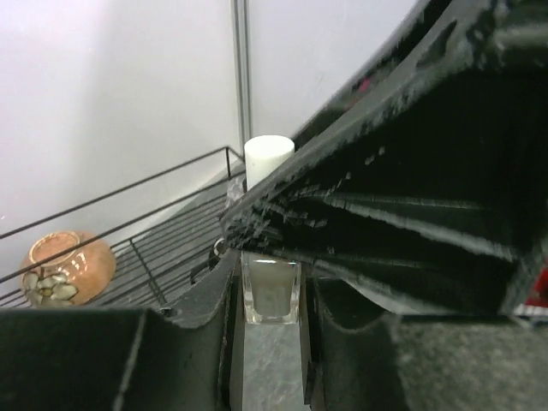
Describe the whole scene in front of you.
My gripper's dark fingers are around a small clear bottle with a white top, and a large shiny black object fills much of the right side. On the left, a round orange-brown pot with a pale petal-like decoration sits on a black wire rack. Behind them is a plain pale wall with a vertical strip running down it.
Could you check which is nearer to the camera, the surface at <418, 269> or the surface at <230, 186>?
surface at <418, 269>
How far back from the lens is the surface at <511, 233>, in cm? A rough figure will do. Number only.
7
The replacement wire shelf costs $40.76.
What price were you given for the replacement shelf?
$40.76
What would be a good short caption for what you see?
Gripper at a small white-topped bottle
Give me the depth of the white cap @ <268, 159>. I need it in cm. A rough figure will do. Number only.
10
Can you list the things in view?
I can see a small bottle with a white top, my gripper's dark fingers, a black wire rack, a round orange-brown pot and a large shiny black object.
